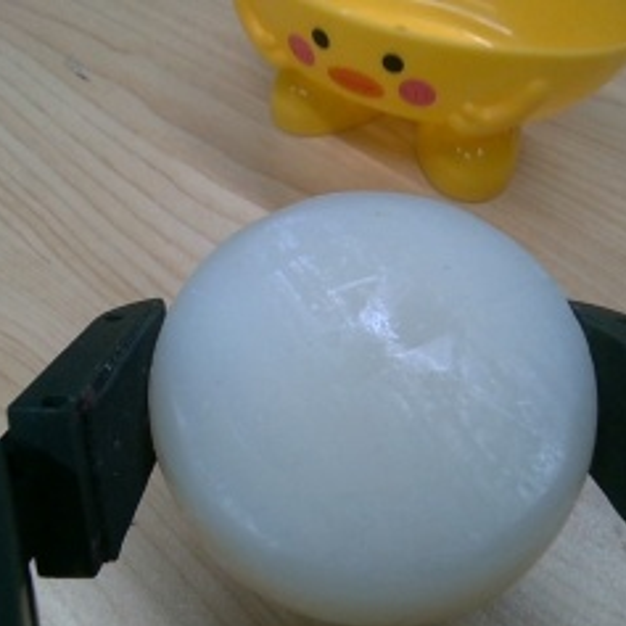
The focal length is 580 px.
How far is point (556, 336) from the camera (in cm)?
7.9
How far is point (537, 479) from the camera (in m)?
0.071
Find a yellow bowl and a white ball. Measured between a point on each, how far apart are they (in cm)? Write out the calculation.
Yellow bowl: at (471, 67), depth ≈ 13.7 cm
White ball: at (373, 373), depth ≈ 7.4 cm
Difference across the image ≈ 7.3 cm
Depth difference = 13.7 − 7.4 = 6.3 cm
Total distance = √(difference across the image² + depth difference²) = √(7.3² + 6.3²) = 9.6 cm
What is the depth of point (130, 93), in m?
0.215
